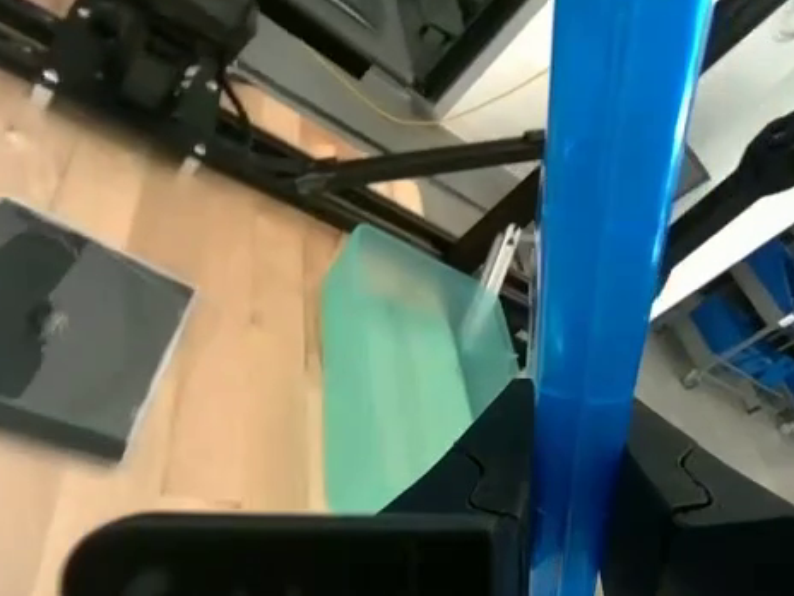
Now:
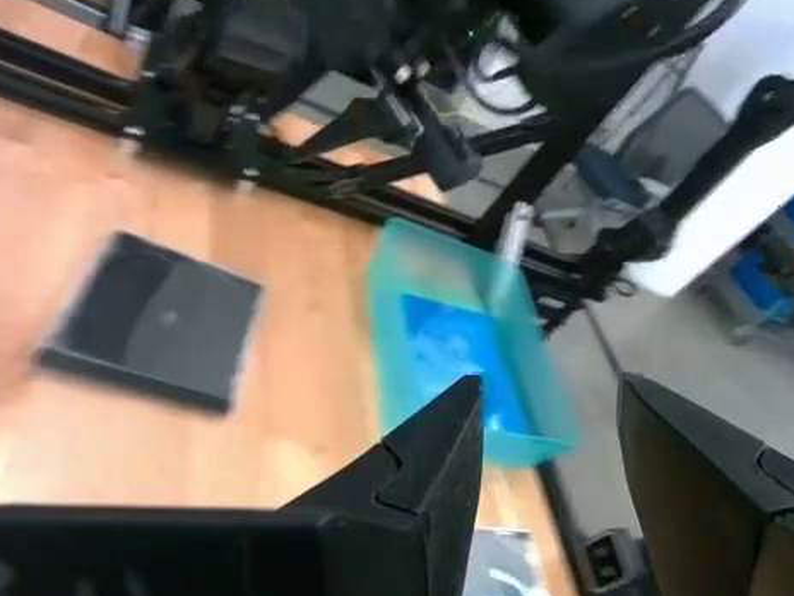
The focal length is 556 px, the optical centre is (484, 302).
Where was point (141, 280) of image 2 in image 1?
[26, 268]
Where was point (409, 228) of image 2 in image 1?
[381, 238]
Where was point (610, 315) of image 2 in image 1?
hidden
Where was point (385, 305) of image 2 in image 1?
[342, 325]
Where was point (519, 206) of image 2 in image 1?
[512, 229]
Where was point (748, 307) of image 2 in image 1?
[703, 351]
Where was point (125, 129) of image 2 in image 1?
[42, 74]
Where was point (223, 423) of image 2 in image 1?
[110, 474]
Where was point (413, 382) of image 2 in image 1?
[364, 427]
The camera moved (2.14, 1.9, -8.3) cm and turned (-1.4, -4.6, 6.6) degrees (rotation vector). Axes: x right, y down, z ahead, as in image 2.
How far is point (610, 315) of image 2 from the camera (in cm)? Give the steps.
Same point in image 1: hidden, so can't triangulate
Estimated depth ≈ 288.2 cm
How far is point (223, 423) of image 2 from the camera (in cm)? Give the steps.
Same point in image 1: (110, 474)
Lens distortion: small
Without the rotation = (110, 474) rotated by (1.4, 4.6, -6.6) degrees = (194, 489)
Disparity in y = 489 - 423 = 66 px
Pixels from centre = 489 - 302 = 187 px
Depth = (focal length * move down - pixels from centre * move ahead) / disparity = (556 * 1.9 - 187 * (-8.3)) / 66 = (1056.4 - (-1552.1)) / 66 = 2608.5 / 66 = 39.5 cm
